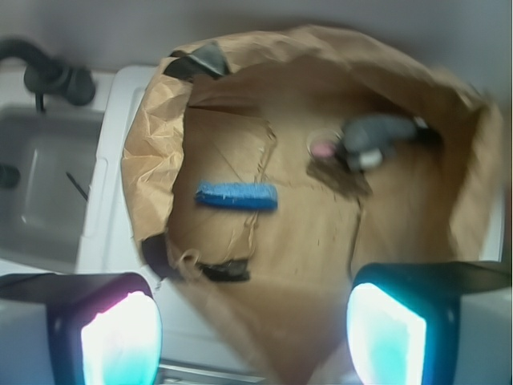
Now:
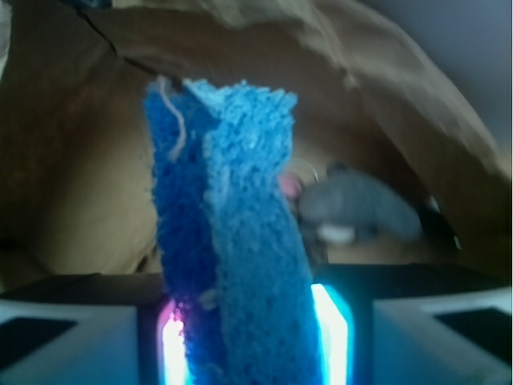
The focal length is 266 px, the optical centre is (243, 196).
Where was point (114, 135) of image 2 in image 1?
[203, 157]
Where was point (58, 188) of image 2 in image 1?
[178, 204]
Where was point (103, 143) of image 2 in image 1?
[198, 164]
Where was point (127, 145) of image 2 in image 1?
[214, 160]
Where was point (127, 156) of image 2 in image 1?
[217, 167]
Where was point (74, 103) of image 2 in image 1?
hidden
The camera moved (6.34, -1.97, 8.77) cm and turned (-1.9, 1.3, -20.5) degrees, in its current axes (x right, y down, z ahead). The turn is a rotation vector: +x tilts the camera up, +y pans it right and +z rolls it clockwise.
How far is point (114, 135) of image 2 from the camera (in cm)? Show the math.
In image 1: (203, 157)
Lens distortion: small
With the camera's turn undone = (203, 157) rotated by (1.9, -1.3, 20.5) degrees = (215, 135)
Shift in x = 215 - 114 = 101 px
Pixels from centre = 215 - 243 = -28 px
Depth = (focal length × move right - pixels from centre × move ahead) / shift = (266 × 6.34 - (-28) × 8.77) / 101 = (1686.44 - (-245.56)) / 101 = 1932 / 101 = 19.1 cm
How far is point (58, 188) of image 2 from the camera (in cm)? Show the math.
In image 1: (178, 204)
Lens distortion: too large to triangulate
Depth by eye ≈ 18.4 cm
